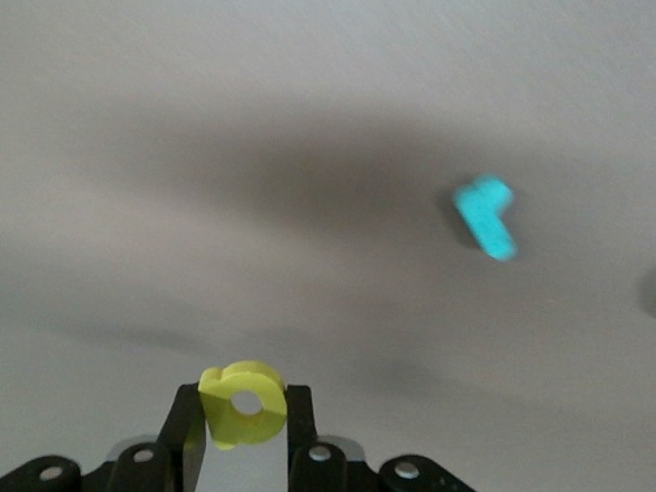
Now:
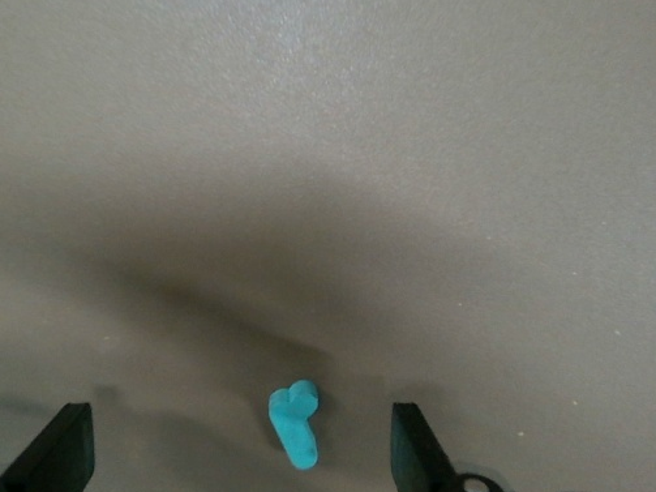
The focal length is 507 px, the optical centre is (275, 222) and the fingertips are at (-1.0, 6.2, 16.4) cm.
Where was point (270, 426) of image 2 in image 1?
[460, 220]
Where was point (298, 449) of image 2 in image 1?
[493, 240]
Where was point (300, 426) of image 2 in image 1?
[491, 218]
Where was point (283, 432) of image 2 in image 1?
[477, 223]
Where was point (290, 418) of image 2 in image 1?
[479, 210]
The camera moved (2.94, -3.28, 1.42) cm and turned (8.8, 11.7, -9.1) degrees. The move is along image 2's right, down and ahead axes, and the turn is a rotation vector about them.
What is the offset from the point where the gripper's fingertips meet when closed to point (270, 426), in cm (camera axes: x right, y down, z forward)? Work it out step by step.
In image 1: (460, 220)
Lens distortion: small
Corrected for the turn = (460, 220) rotated by (-8.8, -11.7, 9.1) degrees = (343, 317)
Disparity in y = 317 - 426 = -109 px
Pixels from centre = 317 - 222 = 95 px
Depth = (focal length * move down - pixels from centre * move ahead) / disparity = (507 * (-3.28) - 95 * 1.42) / (-109) = (-1662.96 - 134.9) / (-109) = -1797.86 / (-109) = 16.5 cm
Right of the camera = (x - centre x) * depth / focal length = (270 - 275) * 16.5 / 507 = -0.2 cm
Down from the camera = (y - centre y) * depth / focal length = (426 - 222) * 16.5 / 507 = 6.6 cm
Offset = (right, down, depth) - fingertips = (-0.2, 6.6, 16.5) - (-1.0, 6.2, 16.4) = (0.8, 0.4, 0.1) cm
Between the fingers? yes
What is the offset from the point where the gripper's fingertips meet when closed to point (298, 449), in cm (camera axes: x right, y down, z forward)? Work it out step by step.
In image 1: (493, 240)
Lens distortion: small
Corrected for the turn = (493, 240) rotated by (-8.8, -11.7, 9.1) degrees = (371, 341)
Disparity in y = 341 - 449 = -108 px
Pixels from centre = 341 - 222 = 119 px
Depth = (focal length * move down - pixels from centre * move ahead) / disparity = (507 * (-3.28) - 119 * 1.42) / (-108) = (-1662.96 - 168.98) / (-108) = -1831.94 / (-108) = 17.0 cm
Right of the camera = (x - centre x) * depth / focal length = (298 - 275) * 17.0 / 507 = 0.8 cm
Down from the camera = (y - centre y) * depth / focal length = (449 - 222) * 17.0 / 507 = 7.6 cm
Offset = (right, down, depth) - fingertips = (0.8, 7.6, 17.0) - (-1.0, 6.2, 16.4) = (1.8, 1.4, 0.6) cm
Between the fingers? maybe
